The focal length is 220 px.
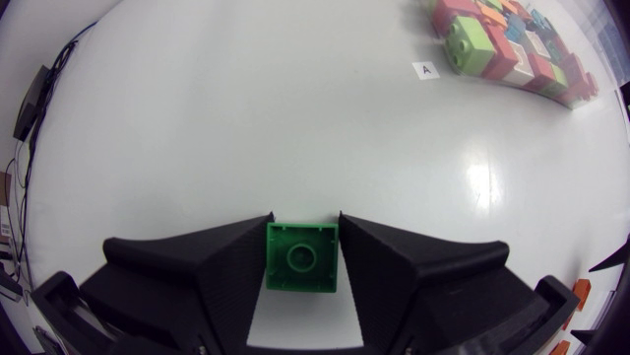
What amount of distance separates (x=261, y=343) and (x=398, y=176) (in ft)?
0.424

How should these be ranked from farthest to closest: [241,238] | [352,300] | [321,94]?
[321,94] > [352,300] > [241,238]

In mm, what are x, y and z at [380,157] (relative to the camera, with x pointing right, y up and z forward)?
(42, 2, 120)

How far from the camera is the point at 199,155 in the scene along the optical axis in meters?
0.131

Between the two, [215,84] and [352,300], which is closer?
[352,300]

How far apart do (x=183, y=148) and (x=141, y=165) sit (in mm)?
44

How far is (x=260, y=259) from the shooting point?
8.7cm

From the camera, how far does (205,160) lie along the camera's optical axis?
130 millimetres

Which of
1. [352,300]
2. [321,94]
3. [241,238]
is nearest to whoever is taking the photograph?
[241,238]

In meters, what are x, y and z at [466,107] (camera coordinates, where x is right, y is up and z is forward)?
(0.110, 0.036, 0.122)

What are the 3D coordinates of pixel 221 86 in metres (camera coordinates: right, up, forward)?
(-0.059, 0.052, 0.142)

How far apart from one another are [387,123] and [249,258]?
0.103 meters

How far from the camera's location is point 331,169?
121 millimetres

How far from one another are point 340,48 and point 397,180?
96mm

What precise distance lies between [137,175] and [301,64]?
14.6 centimetres

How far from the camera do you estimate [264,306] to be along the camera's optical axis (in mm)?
106

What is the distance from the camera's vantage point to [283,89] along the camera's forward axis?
0.447 ft

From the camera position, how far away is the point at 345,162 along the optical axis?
0.398 feet

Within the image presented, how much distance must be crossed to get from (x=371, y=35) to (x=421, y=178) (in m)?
0.107

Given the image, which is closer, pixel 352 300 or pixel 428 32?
pixel 352 300

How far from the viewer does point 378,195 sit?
0.115 metres

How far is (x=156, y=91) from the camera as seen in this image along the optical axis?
15.1 centimetres

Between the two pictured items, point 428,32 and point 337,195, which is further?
point 428,32
